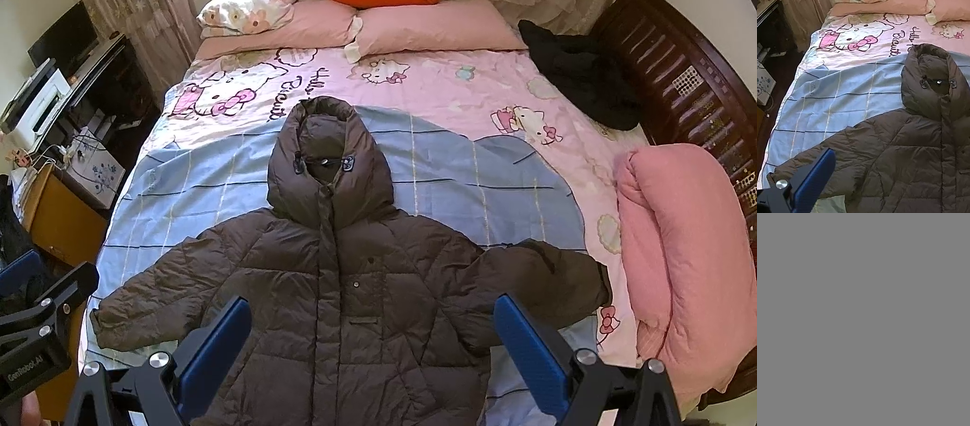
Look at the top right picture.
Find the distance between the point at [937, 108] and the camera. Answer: About 52.1 cm.
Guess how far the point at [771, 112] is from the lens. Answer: About 145.8 cm.
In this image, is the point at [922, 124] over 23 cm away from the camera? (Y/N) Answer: Y.
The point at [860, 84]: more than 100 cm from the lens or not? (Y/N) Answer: N.
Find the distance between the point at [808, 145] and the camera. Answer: About 63.7 cm.
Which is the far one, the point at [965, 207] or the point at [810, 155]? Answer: The point at [810, 155].
